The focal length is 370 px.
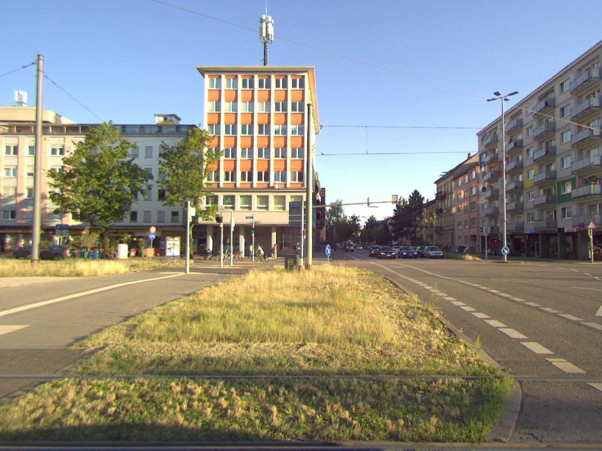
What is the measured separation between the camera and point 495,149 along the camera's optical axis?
57.3m

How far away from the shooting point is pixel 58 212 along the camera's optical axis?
179ft

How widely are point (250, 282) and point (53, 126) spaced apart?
2357 inches

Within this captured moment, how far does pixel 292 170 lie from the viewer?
46055 mm

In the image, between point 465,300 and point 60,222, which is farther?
point 60,222

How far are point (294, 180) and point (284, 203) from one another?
3063 millimetres

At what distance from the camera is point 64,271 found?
50.9ft

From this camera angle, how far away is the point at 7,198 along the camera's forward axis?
55150 mm

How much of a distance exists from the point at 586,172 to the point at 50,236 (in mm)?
60484

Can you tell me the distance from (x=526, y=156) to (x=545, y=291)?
46.5 m

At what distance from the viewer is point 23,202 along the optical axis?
54.9 meters

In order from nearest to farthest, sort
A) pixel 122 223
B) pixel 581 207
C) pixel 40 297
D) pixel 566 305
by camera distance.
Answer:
pixel 566 305 → pixel 40 297 → pixel 581 207 → pixel 122 223

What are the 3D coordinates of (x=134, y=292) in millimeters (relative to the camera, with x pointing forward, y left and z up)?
(9759, 4230, -1641)

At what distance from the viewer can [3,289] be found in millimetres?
10376

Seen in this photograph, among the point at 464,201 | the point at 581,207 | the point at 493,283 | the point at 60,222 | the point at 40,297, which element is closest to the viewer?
the point at 40,297

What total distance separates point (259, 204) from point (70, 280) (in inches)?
1352

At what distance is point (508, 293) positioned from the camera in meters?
9.32

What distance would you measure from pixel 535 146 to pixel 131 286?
2006 inches

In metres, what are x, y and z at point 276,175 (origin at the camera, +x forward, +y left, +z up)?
(50.35, 3.26, 6.50)

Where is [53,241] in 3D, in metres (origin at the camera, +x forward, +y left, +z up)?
(54.27, 34.45, -2.19)

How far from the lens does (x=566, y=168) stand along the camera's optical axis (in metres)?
39.9

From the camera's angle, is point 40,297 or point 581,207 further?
point 581,207

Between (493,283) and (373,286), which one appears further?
(493,283)
